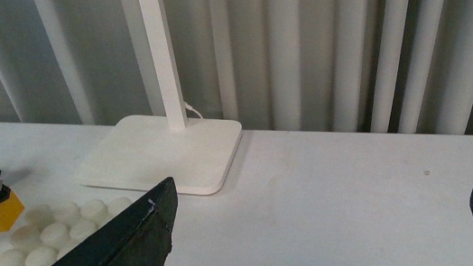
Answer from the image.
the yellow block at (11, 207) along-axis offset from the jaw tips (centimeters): 20.5
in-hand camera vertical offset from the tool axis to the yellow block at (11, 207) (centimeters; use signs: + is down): +22.2
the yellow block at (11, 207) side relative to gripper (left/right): left
